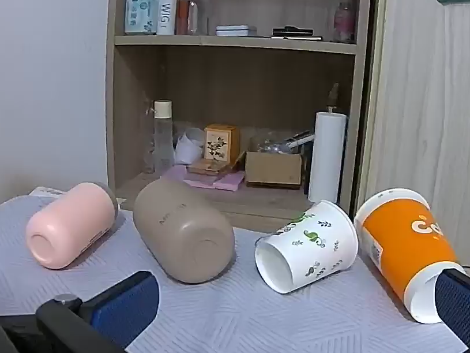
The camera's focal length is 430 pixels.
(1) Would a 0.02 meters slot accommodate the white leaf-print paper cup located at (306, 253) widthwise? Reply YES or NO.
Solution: NO
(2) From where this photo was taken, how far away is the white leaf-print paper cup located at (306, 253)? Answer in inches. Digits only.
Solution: 14.9
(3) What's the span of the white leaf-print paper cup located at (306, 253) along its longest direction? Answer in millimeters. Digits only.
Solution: 102
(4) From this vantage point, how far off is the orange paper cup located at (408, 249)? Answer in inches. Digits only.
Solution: 14.8
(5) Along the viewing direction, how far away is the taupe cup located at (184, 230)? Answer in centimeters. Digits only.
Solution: 36.4
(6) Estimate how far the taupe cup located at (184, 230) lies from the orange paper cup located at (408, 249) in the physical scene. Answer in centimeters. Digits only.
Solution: 19.9
